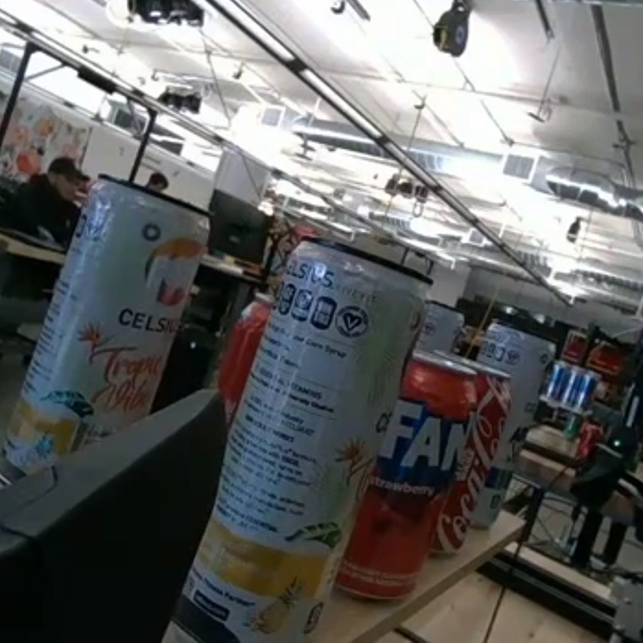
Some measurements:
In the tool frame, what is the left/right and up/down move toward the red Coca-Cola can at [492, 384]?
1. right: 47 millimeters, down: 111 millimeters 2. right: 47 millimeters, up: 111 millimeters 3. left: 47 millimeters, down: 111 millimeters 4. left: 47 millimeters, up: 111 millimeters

1

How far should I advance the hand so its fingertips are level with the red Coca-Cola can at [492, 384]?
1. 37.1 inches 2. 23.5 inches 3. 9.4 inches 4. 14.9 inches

3

